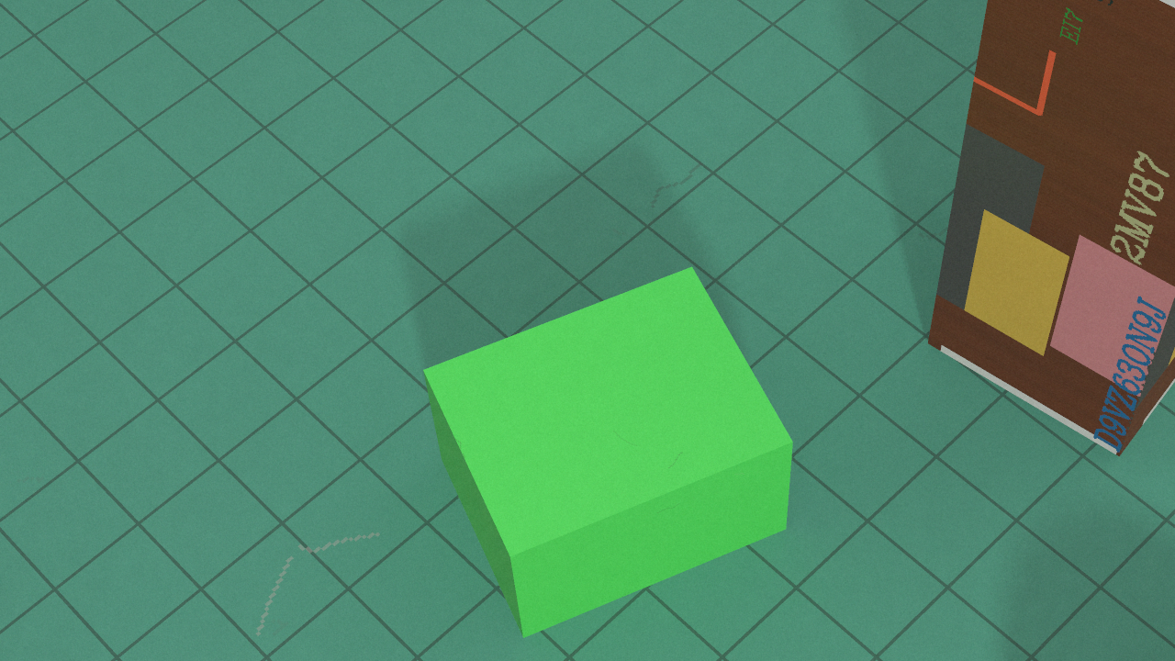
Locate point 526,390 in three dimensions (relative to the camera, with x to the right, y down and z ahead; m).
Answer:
(-0.009, 0.009, 0.299)

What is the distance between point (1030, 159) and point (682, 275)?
5.7 centimetres

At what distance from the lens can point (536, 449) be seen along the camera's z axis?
293mm

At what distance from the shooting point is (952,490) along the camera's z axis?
1.038 ft

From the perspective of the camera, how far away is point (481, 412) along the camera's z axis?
29.7 centimetres

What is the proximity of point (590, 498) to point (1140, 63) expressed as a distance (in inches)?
3.76

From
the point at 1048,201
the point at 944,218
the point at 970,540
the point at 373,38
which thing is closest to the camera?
the point at 1048,201

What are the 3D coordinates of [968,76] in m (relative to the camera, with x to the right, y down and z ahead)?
(0.068, -0.045, 0.362)

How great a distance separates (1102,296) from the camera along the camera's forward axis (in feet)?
0.956

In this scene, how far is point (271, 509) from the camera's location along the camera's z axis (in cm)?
32.0

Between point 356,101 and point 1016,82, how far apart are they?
137 mm

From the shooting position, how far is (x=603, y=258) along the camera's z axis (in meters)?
0.344

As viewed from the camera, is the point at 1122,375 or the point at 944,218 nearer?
the point at 1122,375

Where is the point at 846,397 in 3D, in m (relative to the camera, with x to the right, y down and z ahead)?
(0.042, 0.011, 0.327)

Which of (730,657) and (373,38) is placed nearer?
(730,657)

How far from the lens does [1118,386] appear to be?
0.999 ft

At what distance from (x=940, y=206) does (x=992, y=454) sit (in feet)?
0.161

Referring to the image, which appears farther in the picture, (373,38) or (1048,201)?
(373,38)

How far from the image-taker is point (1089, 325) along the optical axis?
29.9cm

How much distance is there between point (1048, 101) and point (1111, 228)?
22mm

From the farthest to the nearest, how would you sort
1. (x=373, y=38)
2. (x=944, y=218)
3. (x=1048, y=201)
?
(x=373, y=38), (x=944, y=218), (x=1048, y=201)

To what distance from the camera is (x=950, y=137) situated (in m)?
0.355

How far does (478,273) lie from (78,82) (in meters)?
0.087
